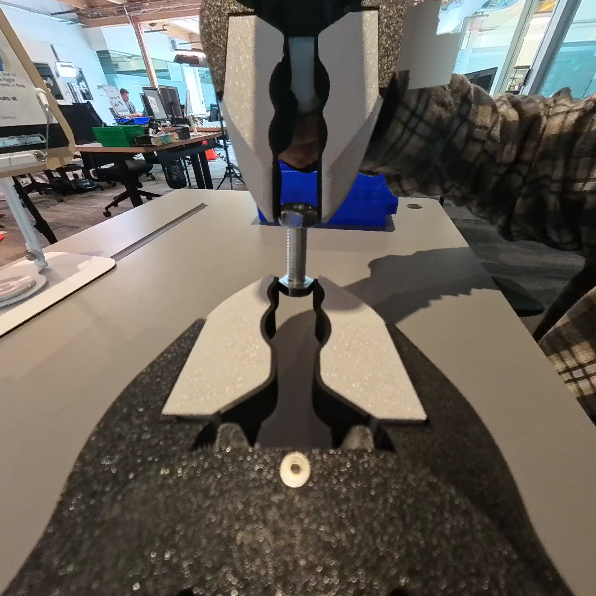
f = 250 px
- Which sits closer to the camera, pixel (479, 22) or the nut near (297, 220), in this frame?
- Going with the nut near (297, 220).
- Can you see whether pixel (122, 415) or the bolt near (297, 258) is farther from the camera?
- The bolt near (297, 258).
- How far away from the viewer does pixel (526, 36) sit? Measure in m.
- Looks like 3.260 metres.
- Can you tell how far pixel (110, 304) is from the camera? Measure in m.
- It's roughly 0.326 metres from the lens.
